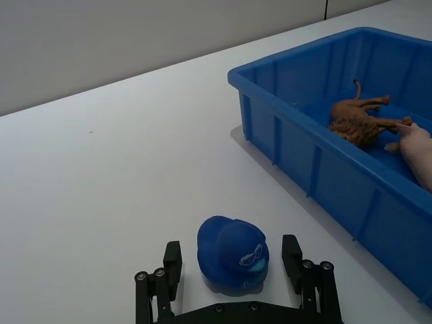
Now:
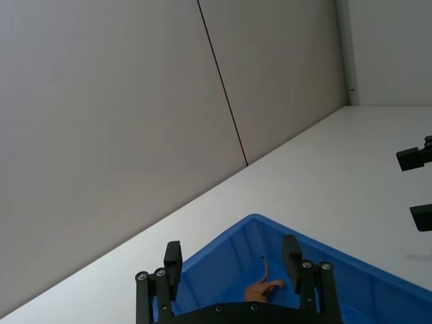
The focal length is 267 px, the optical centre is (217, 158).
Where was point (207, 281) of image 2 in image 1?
[293, 83]
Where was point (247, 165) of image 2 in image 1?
[325, 18]
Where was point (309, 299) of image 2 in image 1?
on the gripper
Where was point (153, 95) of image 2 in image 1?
out of view
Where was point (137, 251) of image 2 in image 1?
[194, 68]
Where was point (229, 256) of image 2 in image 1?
[322, 66]
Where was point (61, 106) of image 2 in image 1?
out of view
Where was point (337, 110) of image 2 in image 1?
out of view
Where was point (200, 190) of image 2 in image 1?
[267, 30]
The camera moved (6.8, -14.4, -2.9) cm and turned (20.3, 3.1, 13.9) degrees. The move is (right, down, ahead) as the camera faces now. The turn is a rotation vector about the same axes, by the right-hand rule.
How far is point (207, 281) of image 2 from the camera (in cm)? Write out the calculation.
Same point in image 1: (293, 83)
Lens distortion: small
Corrected for the turn = (293, 83) rotated by (-20.3, -3.1, -13.9) degrees = (267, 166)
Parallax in y = 166 - 281 = -115 px
Pixels from centre = 166 - 158 = 8 px
Depth = (focal length * move down - pixels from centre * move ahead) / parallax = (267 * (-14.4) - 8 * (-2.9)) / (-115) = (-3844.8 - (-23.2)) / (-115) = -3821.6 / (-115) = 33.2 cm
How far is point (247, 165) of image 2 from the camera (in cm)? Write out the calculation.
Same point in image 1: (325, 18)
Lens distortion: small
Corrected for the turn = (325, 18) rotated by (-20.3, -3.1, -13.9) degrees = (276, 107)
Parallax in y = 107 - 165 = -58 px
Pixels from centre = 107 - 158 = -51 px
Depth = (focal length * move down - pixels from centre * move ahead) / parallax = (267 * (-14.4) - (-51) * (-2.9)) / (-58) = (-3844.8 - 147.9) / (-58) = -3992.7 / (-58) = 68.8 cm
